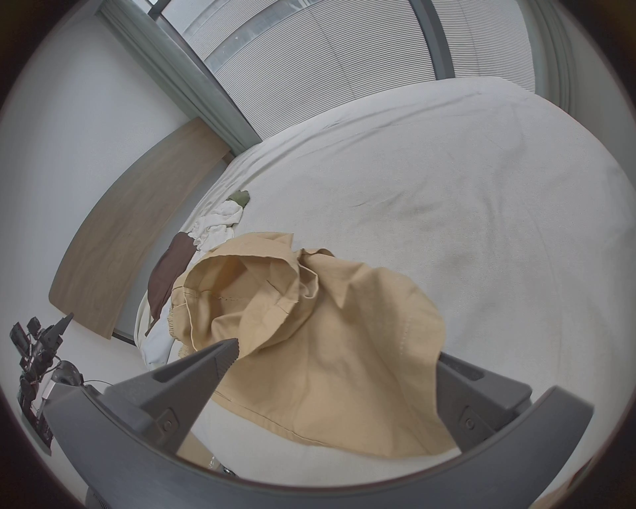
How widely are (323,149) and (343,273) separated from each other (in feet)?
1.44

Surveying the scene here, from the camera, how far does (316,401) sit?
145 mm

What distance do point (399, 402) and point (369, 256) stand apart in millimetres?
161

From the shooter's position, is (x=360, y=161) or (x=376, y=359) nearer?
(x=376, y=359)

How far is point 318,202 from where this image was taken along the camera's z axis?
0.33 m

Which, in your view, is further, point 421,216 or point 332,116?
point 332,116

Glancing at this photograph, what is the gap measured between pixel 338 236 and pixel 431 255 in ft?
0.43

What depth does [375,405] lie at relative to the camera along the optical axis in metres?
0.12

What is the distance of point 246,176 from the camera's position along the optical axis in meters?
0.69

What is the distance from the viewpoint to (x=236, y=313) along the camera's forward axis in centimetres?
20.6

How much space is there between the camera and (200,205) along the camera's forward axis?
0.82 metres

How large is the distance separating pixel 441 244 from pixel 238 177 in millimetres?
848

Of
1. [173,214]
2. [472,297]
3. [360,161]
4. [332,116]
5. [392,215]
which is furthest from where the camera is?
[173,214]

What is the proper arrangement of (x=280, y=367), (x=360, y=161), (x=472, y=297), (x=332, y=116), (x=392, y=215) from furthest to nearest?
1. (x=332, y=116)
2. (x=360, y=161)
3. (x=392, y=215)
4. (x=280, y=367)
5. (x=472, y=297)

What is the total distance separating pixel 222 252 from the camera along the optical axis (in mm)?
184

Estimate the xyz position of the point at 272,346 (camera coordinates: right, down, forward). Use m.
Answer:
(-0.059, 0.121, 0.206)

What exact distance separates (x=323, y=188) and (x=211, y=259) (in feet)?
0.84

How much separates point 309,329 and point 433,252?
170 mm

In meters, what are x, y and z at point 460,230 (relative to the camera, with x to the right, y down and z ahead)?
(0.169, -0.029, 0.165)

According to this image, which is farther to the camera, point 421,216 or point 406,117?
point 406,117

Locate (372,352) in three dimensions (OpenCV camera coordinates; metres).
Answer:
(0.051, 0.092, 0.144)

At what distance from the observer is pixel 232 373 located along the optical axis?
0.672 feet

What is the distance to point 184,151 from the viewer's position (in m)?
0.85
